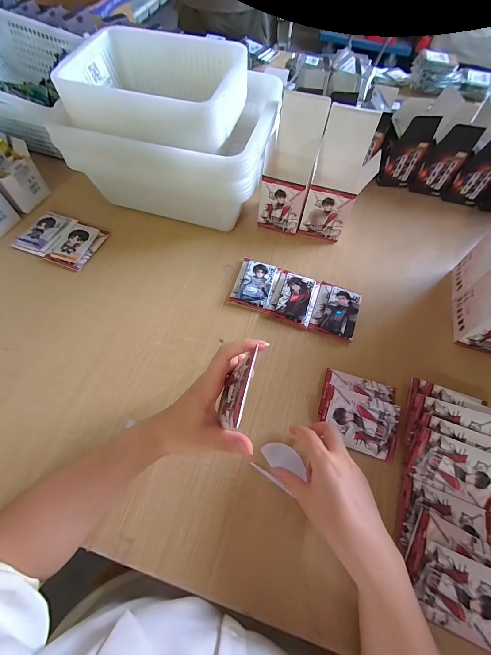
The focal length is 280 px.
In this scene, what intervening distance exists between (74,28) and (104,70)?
0.37 m

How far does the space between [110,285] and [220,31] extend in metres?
1.18

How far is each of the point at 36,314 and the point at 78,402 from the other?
0.16 meters

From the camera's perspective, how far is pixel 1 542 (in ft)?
0.92

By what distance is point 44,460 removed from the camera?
36.0 cm

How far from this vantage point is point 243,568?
31.8 centimetres

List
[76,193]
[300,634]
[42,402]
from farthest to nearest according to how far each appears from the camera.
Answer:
1. [76,193]
2. [42,402]
3. [300,634]

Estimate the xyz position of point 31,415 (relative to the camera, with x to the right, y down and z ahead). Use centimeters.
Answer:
(-29.3, 12.0, 38.2)

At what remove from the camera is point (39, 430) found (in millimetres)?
374

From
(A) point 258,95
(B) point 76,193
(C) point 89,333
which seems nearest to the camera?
(C) point 89,333

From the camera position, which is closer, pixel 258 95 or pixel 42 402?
pixel 42 402

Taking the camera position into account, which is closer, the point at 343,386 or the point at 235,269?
the point at 343,386

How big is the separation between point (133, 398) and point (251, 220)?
42.4cm

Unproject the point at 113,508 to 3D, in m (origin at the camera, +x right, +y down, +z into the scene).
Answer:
(-0.158, 0.216, 0.333)

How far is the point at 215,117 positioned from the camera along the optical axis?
41.8 cm

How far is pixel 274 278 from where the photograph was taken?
505 mm

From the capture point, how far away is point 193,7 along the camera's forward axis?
101.4cm

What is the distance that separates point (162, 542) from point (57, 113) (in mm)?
643

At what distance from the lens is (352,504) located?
0.889 ft

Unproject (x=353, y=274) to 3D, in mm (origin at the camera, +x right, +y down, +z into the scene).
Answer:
(203, -99, 525)

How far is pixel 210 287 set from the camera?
1.664 ft

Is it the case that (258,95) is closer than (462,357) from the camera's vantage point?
No

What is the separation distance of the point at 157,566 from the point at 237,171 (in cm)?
52.7
